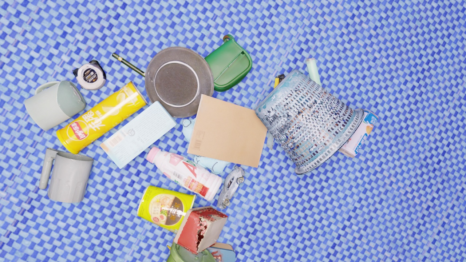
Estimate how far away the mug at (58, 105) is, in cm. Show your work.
Edges: (30, 116), (77, 88)
Physical span ≈ 12.9 cm
Span in the image = sqrt((77 - 30)^2 + (116 - 88)^2) = 55 px
Focal length ≈ 330 px
Depth = focal length * physical span / span in the image = 330 * 12.9 / 55 = 77.4 cm
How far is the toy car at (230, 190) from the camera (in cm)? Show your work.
Edges: (241, 167), (217, 206)
Physical span ≈ 12.2 cm
Span in the image = sqrt((241 - 217)^2 + (206 - 167)^2) = 46 px
Depth = focal length * physical span / span in the image = 330 * 12.2 / 46 = 87.5 cm
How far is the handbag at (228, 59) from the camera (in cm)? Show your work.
Edges: (249, 54), (214, 89)
Physical span ≈ 12.9 cm
Span in the image = sqrt((249 - 214)^2 + (89 - 54)^2) = 49 px
Depth = focal length * physical span / span in the image = 330 * 12.9 / 49 = 86.9 cm
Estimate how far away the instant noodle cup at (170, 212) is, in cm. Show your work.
Edges: (146, 187), (192, 208)
Physical span ≈ 12.4 cm
Span in the image = sqrt((192 - 146)^2 + (208 - 187)^2) = 51 px
Depth = focal length * physical span / span in the image = 330 * 12.4 / 51 = 80.2 cm
